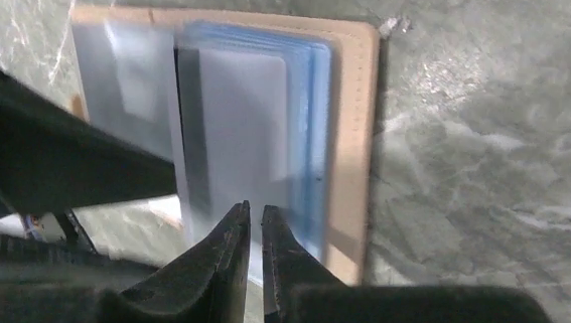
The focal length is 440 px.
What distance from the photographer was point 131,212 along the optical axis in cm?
28.6

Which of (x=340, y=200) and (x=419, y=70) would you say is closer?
(x=419, y=70)

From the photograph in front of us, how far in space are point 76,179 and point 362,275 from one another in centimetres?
11.8

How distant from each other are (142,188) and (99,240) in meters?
0.20

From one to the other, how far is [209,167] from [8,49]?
29.6cm

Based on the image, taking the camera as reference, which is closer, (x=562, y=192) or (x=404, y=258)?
(x=562, y=192)

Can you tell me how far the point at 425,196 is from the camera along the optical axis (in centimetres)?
12.5

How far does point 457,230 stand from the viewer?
12.2 cm

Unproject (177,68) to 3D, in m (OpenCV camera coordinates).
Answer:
(-0.040, -0.035, 0.162)

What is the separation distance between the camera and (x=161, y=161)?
17.8 cm

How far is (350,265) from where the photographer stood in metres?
0.15

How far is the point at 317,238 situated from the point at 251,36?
0.07 meters

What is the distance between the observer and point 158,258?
0.914 ft

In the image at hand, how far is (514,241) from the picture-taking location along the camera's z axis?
0.11m

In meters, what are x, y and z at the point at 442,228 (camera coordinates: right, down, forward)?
(0.044, 0.019, 0.125)

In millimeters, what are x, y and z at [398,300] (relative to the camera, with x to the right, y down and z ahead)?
(8, 10, 33)

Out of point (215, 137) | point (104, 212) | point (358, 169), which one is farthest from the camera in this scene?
point (104, 212)

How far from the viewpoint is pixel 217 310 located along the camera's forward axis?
69mm

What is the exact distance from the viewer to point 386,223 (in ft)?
0.46

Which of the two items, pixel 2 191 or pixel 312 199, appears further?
pixel 2 191

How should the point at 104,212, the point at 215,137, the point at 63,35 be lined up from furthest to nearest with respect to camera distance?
the point at 104,212 > the point at 63,35 > the point at 215,137

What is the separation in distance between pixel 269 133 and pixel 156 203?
0.13 m

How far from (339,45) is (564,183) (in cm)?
6.5
